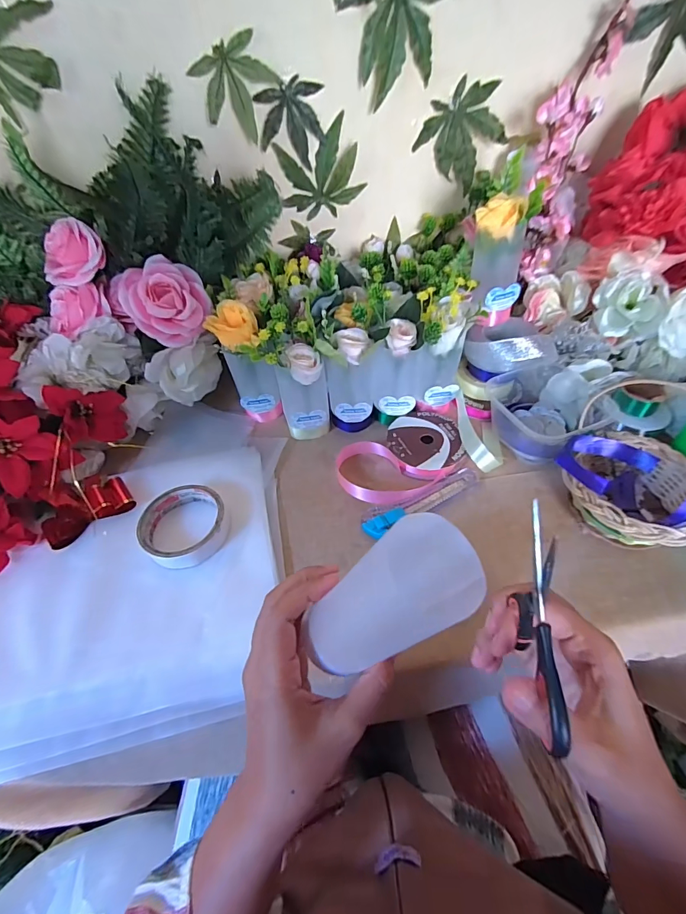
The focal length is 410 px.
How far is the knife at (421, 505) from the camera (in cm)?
44.2
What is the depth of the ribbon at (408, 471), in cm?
46.1
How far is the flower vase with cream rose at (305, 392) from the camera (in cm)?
49.3
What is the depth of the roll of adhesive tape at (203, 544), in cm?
42.1
